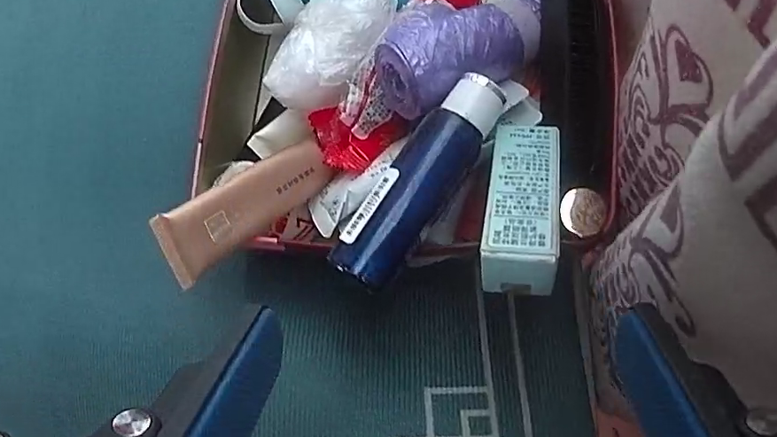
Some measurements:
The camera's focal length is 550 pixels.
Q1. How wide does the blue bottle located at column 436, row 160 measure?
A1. around 2.5 cm

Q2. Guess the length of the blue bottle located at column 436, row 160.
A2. around 8.8 cm

